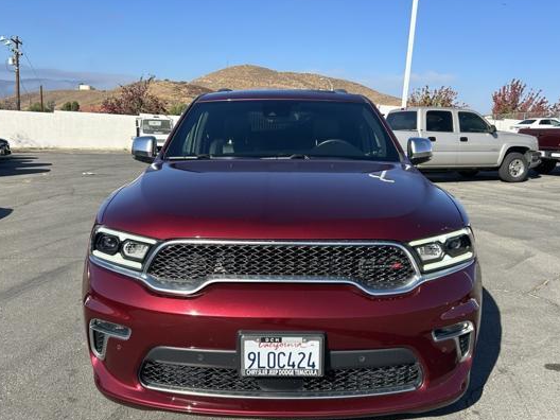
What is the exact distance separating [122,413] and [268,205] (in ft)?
4.68

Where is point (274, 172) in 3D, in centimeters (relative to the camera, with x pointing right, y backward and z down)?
(-3, -302, -22)

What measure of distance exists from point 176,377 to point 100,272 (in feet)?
1.93

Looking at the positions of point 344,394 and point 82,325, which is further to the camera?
point 82,325

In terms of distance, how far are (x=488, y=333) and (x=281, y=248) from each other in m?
2.33

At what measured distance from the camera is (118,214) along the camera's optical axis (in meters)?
2.48

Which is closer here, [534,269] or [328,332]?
[328,332]

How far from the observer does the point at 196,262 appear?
2247 millimetres

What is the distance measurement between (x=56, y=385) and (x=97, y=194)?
819 centimetres

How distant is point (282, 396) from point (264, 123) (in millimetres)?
2212

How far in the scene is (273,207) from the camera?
2.39 metres

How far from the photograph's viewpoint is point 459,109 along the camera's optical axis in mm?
13834

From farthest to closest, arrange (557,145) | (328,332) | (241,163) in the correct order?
1. (557,145)
2. (241,163)
3. (328,332)

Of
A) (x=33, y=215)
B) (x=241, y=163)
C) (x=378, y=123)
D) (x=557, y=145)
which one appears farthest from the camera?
(x=557, y=145)

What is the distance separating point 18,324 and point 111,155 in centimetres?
2164

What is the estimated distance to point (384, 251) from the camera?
89.4 inches

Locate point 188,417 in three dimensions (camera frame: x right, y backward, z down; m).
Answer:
(-0.49, -2.75, 1.10)

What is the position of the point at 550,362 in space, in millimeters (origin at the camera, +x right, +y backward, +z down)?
(1775, -3413, 997)

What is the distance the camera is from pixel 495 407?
287cm

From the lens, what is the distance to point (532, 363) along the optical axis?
339cm

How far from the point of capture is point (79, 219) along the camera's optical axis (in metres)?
8.06

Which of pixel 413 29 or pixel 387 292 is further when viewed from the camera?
pixel 413 29

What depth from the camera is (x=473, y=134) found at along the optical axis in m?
13.7
